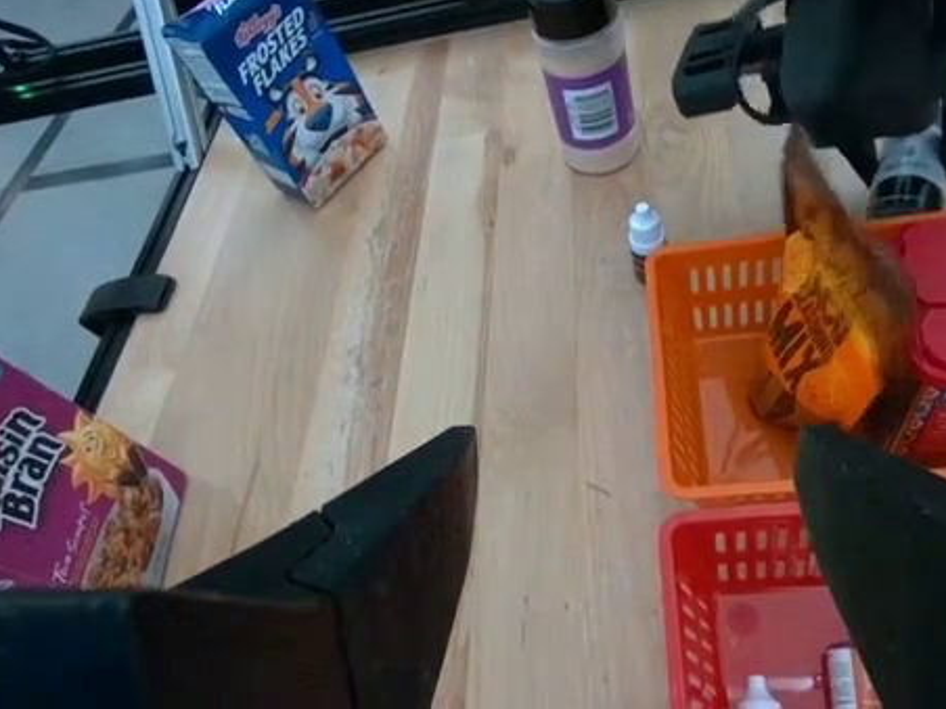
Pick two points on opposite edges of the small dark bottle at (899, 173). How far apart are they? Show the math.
Real size: about 3.0 cm
Edge pixels: (875, 176), (942, 168)
Size in the image = sqrt((942 - 875)^2 + (176 - 168)^2) = 67 px
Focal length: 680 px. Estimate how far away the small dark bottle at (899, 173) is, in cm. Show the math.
Distance from the camera = focal length * real size / size in the image = 680 * 3.0 / 67 = 30.4 cm
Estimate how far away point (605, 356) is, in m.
0.336
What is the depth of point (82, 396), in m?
0.395
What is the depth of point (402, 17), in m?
0.521
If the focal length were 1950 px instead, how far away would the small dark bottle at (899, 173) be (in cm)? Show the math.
Distance from the camera = focal length * real size / size in the image = 1950 * 3.0 / 67 = 87.3 cm
